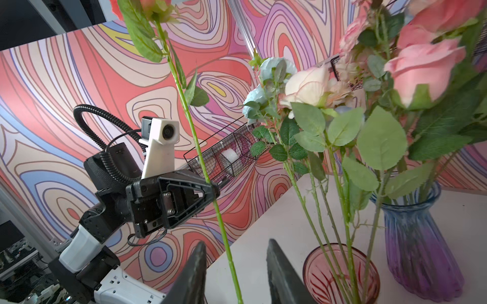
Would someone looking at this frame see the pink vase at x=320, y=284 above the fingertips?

No.

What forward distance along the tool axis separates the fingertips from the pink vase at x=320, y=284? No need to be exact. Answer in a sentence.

Depth-wise, along the approach, the pink vase at x=320, y=284 lies in front of the fingers by 9 centimeters.

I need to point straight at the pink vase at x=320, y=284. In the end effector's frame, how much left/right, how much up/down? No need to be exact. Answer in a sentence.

The gripper should go 14 centimeters to the right and 21 centimeters down.

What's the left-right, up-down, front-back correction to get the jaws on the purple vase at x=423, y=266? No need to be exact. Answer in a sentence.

From the current fingertip position, the purple vase at x=423, y=266 is reached by moving 35 centimeters to the right, 22 centimeters down and 12 centimeters forward.

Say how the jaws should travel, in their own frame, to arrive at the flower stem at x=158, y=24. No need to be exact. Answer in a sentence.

It's 8 centimeters to the left, 12 centimeters up and 18 centimeters forward.

